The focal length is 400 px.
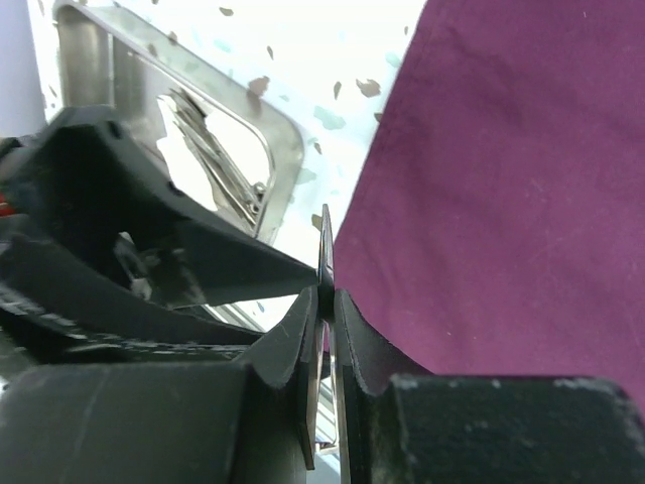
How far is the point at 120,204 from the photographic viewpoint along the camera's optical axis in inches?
6.19

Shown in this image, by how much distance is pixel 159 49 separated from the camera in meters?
0.295

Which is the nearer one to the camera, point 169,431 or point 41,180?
point 169,431

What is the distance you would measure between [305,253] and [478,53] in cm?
20.1

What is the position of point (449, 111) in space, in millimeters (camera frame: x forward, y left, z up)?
(222, -67, 77)

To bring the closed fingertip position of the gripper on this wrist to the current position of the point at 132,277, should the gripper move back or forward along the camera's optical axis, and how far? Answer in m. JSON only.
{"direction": "forward", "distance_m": 0.025}

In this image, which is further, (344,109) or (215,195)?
(215,195)

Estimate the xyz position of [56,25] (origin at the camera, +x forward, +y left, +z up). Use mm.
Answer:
(318, 222, 181)

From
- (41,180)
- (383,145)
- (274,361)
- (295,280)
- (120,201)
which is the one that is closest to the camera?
(274,361)

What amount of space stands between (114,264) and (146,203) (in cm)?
2.9

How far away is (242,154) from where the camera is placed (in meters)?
0.310

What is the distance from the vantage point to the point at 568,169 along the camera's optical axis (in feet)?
0.670

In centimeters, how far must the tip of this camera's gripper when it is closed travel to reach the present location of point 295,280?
4.6

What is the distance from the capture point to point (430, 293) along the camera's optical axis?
28.6cm

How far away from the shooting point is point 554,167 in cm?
20.8

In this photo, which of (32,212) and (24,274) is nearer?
(24,274)

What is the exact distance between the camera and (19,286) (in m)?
0.092

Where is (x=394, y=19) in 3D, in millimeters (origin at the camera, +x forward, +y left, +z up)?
(220, -36, 128)

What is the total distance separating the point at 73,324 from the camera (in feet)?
0.333

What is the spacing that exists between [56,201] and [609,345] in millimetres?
288

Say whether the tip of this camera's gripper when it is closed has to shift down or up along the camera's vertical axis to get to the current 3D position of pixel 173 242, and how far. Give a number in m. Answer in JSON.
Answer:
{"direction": "up", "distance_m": 0.020}

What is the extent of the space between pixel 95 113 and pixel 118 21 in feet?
0.698

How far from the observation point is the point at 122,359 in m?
0.125

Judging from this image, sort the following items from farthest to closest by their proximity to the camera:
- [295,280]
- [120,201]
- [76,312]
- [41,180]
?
1. [295,280]
2. [120,201]
3. [41,180]
4. [76,312]

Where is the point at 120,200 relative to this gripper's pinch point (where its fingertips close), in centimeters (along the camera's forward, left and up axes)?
(0.7, 8.2, 3.7)

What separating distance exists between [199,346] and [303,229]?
21.1cm

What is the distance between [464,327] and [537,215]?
0.099m
